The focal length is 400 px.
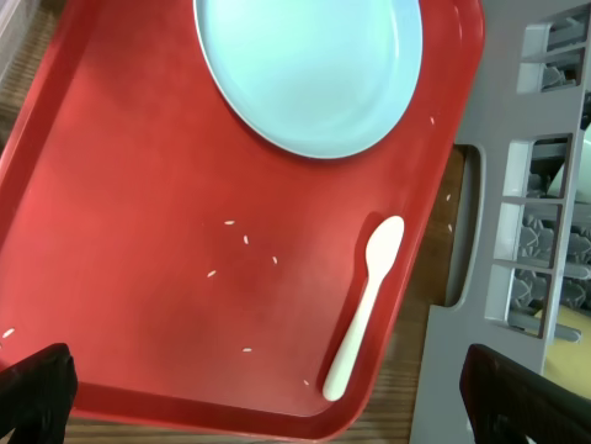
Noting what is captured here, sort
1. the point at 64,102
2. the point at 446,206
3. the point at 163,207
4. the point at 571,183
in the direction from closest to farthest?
the point at 64,102 → the point at 163,207 → the point at 571,183 → the point at 446,206

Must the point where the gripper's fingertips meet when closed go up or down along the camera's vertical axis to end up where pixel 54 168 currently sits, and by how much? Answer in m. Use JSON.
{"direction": "up", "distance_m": 0.065}

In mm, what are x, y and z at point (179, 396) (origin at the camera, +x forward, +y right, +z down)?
(267, -80, 119)

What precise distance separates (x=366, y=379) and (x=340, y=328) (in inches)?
1.91

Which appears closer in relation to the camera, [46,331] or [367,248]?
[46,331]

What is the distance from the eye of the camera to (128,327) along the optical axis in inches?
9.72

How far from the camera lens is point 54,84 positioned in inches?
8.30

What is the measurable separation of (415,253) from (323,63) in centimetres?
17.4

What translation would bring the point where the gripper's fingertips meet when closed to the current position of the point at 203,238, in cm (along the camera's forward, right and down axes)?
(17.2, -5.6, -2.3)

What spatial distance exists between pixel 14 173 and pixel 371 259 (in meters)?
0.253

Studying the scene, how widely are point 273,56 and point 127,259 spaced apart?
0.559ft

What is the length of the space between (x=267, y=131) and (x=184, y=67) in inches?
2.70

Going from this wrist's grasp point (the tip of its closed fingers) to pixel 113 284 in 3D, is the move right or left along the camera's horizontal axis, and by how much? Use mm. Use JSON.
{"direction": "left", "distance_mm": 106}

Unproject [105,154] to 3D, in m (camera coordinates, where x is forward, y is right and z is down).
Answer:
(0.233, -0.115, -0.040)

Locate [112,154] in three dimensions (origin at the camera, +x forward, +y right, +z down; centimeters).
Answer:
(23.5, -11.1, -4.1)

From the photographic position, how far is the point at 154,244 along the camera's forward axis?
25.1cm

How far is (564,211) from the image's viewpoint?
304 millimetres

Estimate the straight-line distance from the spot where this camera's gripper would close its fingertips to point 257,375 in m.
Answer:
0.217

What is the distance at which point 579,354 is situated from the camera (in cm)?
35.7

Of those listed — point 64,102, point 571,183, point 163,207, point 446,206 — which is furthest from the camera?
point 446,206

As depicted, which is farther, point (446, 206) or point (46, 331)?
point (446, 206)

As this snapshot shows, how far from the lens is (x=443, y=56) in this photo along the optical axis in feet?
1.198

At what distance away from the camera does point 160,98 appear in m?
0.246

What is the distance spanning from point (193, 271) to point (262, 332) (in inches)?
2.81

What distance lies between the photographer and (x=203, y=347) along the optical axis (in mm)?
273

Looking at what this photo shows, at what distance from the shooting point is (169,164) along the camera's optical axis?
252 millimetres

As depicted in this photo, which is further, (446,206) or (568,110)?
(446,206)
